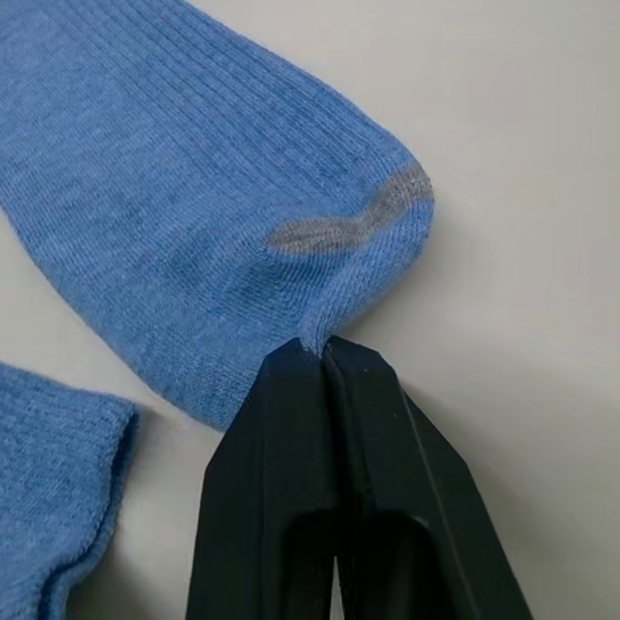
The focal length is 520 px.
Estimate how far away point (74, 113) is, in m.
0.14
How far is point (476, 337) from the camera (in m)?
0.10
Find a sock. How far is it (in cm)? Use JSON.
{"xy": [212, 206], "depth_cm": 11.5}
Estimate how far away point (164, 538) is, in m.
0.09
